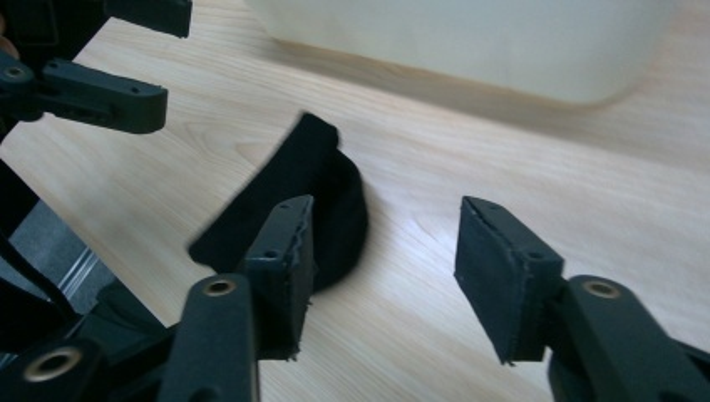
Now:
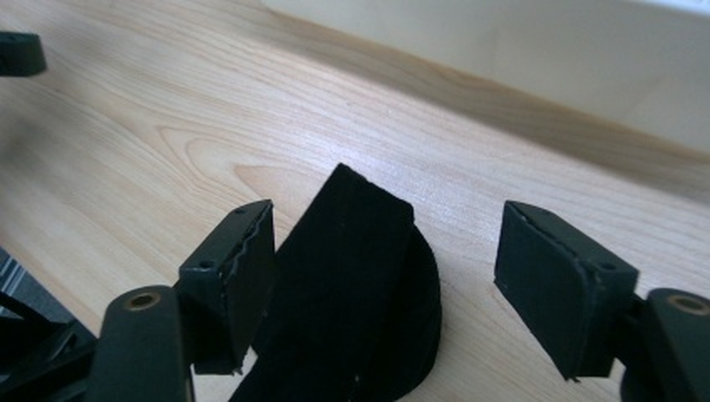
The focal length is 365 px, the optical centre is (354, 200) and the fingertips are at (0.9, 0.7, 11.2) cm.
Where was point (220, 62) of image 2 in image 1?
[235, 77]
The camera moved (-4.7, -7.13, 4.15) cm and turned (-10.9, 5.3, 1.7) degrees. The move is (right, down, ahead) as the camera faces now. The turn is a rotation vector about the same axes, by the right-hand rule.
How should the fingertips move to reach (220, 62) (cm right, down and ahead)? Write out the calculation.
Same point in image 1: (235, 77)
Lens distortion: small
Without the rotation = (235, 77) rotated by (10.9, -5.3, -1.7) degrees = (178, -9)
Parallax in y = -9 − 62 = -71 px
Pixels from centre = -9 − 200 = -209 px
Depth = (focal length × move down − pixels from centre × move ahead) / parallax = (365 × (-7.13) − (-209) × 4.15) / (-71) = (-2602.45 − (-867.35)) / (-71) = -1735.1 / (-71) = 24.4 cm
Right of the camera = (x − centre x) × depth / focal length = (220 − 354) × 24.4 / 365 = -9.0 cm
Down from the camera = (y − centre y) × depth / focal length = (62 − 200) × 24.4 / 365 = -9.2 cm
Offset = (right, down, depth) − fingertips = (-9.0, -9.2, 24.4) − (0.9, 0.7, 11.2) = (-9.9, -9.9, 13.2) cm
Between the fingers? no
